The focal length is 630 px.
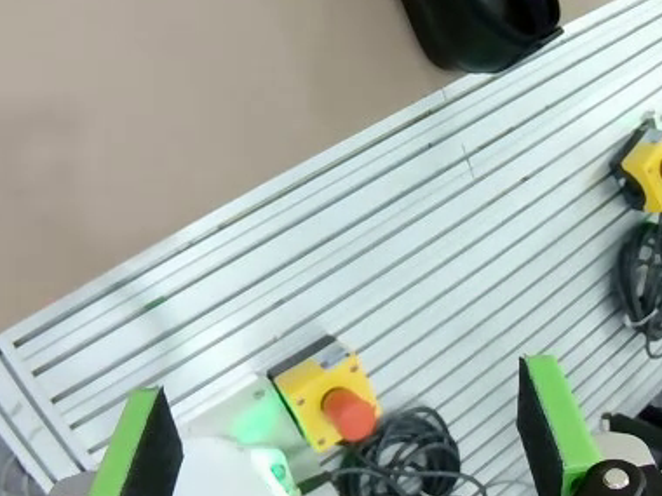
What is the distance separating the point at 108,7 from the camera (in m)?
0.35

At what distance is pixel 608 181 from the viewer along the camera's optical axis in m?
0.75

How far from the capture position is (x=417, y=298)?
0.66 metres

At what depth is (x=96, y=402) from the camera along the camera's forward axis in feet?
1.75

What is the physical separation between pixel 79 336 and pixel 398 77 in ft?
1.12

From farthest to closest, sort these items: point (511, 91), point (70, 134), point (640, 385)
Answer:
point (640, 385) → point (511, 91) → point (70, 134)

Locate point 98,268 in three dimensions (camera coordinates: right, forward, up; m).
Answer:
(-0.145, 0.379, -0.014)

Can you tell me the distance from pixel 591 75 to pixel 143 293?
563mm

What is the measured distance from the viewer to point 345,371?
1.872 feet

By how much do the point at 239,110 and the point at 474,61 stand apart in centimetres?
16.0

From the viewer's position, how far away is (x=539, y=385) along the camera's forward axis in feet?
0.41

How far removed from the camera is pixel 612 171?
2.443 feet

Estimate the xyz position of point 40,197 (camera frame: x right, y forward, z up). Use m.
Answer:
(-0.175, 0.355, 0.029)

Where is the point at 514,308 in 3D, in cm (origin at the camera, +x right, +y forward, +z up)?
(21.4, 71.7, -7.3)

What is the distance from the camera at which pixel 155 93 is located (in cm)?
37.2

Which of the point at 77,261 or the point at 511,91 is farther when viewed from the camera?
the point at 511,91

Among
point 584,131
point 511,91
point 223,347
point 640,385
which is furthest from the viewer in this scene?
point 640,385

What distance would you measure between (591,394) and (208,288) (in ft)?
1.82

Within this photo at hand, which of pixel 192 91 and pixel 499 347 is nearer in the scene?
pixel 192 91

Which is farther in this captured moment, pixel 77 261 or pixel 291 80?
pixel 291 80

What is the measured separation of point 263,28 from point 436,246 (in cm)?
33.2

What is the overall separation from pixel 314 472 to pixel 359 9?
441 mm

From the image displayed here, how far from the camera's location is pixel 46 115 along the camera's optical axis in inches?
13.66
